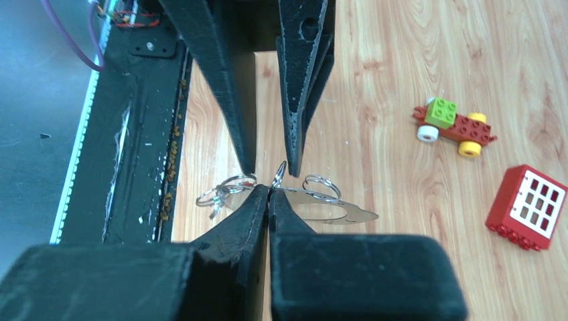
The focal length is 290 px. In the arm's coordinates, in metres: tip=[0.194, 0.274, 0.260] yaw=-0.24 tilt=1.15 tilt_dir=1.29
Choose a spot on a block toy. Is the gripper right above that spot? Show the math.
Block toy: at (523, 215)
Where the gripper would land: (259, 222)
Gap right in the picture ≈ 0.343 m
Gap up in the picture ≈ 0.007 m
Picture right, in the arm's axes = (cos(yaw), sin(yaw)) = (cos(-0.24), sin(-0.24)) = (0.971, -0.238)
Picture up, in the arm's axes = (-sin(yaw), cos(yaw)) = (0.238, 0.971)
Move = gap right × picture right + gap up × picture up = 0.343 × (0.971, -0.238) + 0.007 × (0.238, 0.971) = (0.335, -0.075) m
Goal = tip + move = (0.194, 0.274) + (0.335, -0.075) = (0.529, 0.199) m
Length of the move = √(0.335² + (-0.075)²) = 0.343 m
Lined up (within 0.02 m)? 0.343 ≥ 0.02, so no
